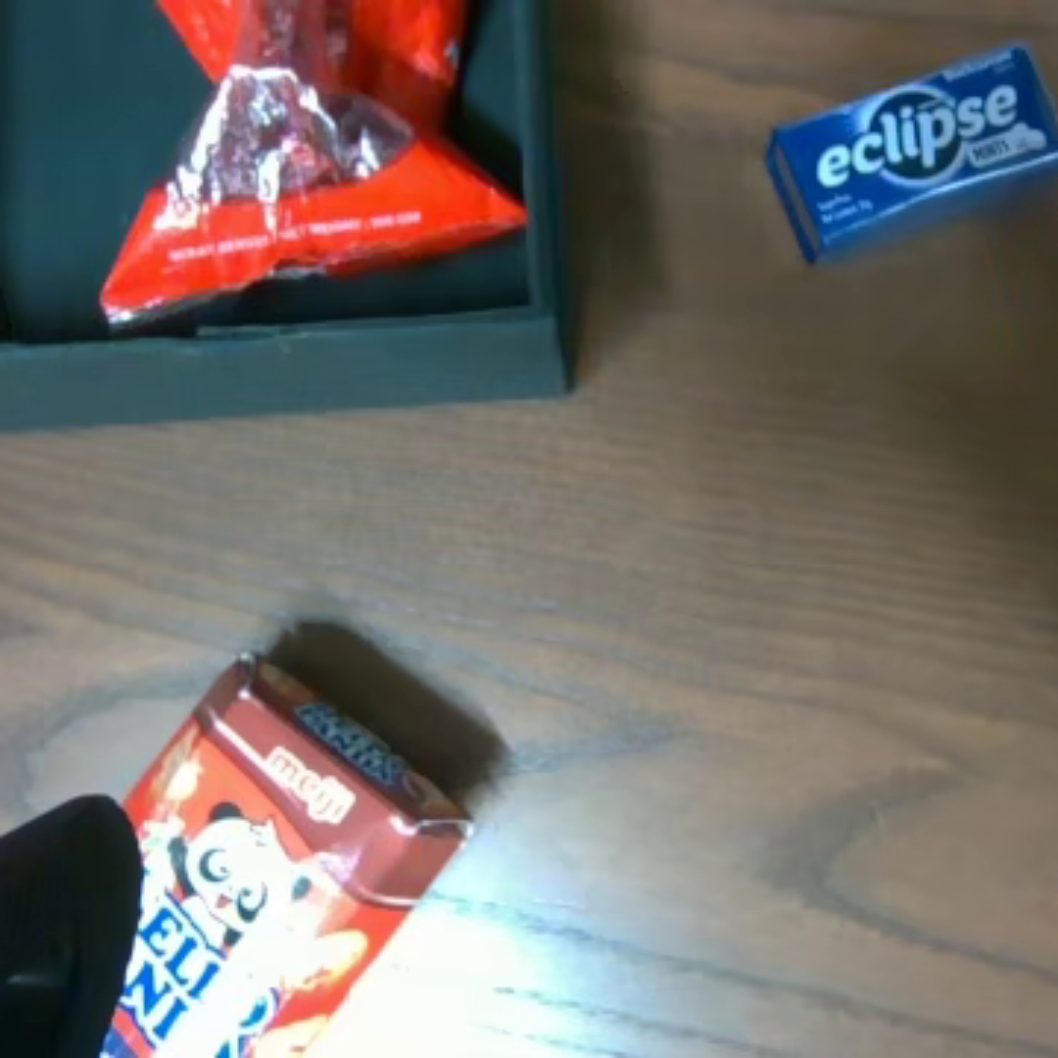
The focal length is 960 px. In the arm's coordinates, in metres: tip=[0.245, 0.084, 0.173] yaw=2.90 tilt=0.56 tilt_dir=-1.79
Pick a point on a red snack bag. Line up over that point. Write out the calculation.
Red snack bag: pixel (310, 189)
Going straight down, the gripper lands at: (608, 729)
Error right in the image ≈ -0.076 m
Error up in the image ≈ 0.136 m
Image right, in the arm's axes = (cos(yaw), sin(yaw)) = (cos(2.90), sin(2.90)) = (-0.971, 0.239)
Image up, in the arm's axes = (-sin(yaw), cos(yaw)) = (-0.239, -0.971)
Move = error right * image right + error up * image up = -0.076 * (-0.971, 0.239) + 0.136 * (-0.239, -0.971) = (0.041, -0.150) m
New position = tip + move = (0.245, 0.084) + (0.041, -0.150) = (0.286, -0.066) m
Distance to move = sqrt(0.041^2 + (-0.150)^2) = 0.156 m
Lined up already (within 0.02 m)? 0.156 >= 0.02, so no
